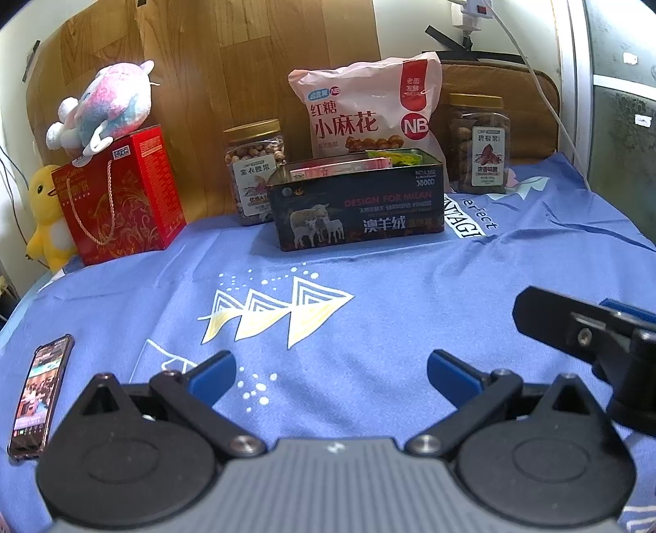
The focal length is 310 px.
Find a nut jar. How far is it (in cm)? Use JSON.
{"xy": [255, 172], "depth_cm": 41.5}
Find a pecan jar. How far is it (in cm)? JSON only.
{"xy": [479, 144], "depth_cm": 39.6}
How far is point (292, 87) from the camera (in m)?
0.412
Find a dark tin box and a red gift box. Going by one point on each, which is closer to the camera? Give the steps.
Dark tin box: at (357, 205), depth ≈ 33.3 cm
Red gift box: at (119, 197), depth ≈ 37.7 cm
Depths: 33.3 < 37.7
Answer: dark tin box
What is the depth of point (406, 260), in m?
0.302
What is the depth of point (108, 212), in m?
0.385
